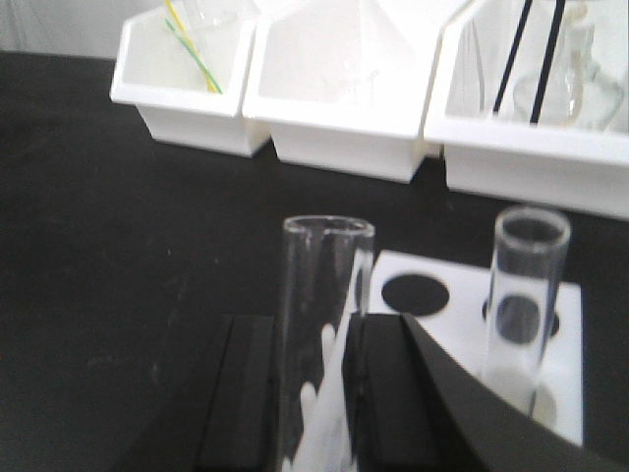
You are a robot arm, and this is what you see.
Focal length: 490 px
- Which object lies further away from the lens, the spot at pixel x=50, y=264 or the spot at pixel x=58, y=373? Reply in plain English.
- The spot at pixel x=50, y=264 lies farther out.
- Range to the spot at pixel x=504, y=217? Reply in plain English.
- Looks like 14.2 centimetres.
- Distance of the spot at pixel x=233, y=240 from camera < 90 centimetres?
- Yes
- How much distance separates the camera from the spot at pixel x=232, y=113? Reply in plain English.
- The depth is 41.6 centimetres.
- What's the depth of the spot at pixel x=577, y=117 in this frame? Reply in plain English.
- Its depth is about 37.2 centimetres.
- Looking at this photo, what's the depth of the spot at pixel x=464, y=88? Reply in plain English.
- It's 36.7 centimetres away.
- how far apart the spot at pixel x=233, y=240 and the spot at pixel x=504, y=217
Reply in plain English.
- roughly 26.4 centimetres
